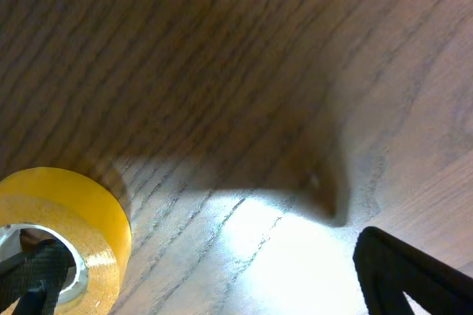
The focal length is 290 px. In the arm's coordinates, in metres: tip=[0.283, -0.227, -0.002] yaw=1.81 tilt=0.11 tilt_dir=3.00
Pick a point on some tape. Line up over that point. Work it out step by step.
Tape: at (46, 197)
Where the gripper would land: (197, 240)
Error right in the picture ≈ -0.043 m
Error up in the picture ≈ 0.027 m
Picture right, in the arm's axes = (cos(yaw), sin(yaw)) = (cos(1.81), sin(1.81)) = (-0.237, 0.972)
Picture up, in the arm's axes = (-sin(yaw), cos(yaw)) = (-0.972, -0.237)
Move = error right · picture right + error up · picture up = -0.043 · (-0.237, 0.972) + 0.027 · (-0.972, -0.237) = (-0.016, -0.048) m
Target = tip + move = (0.283, -0.227) + (-0.016, -0.048) = (0.267, -0.275) m
Length of the move = √((-0.016)² + (-0.048)²) = 0.051 m
Lined up before moving (within 0.02 m)? 0.051 ≥ 0.02, so no
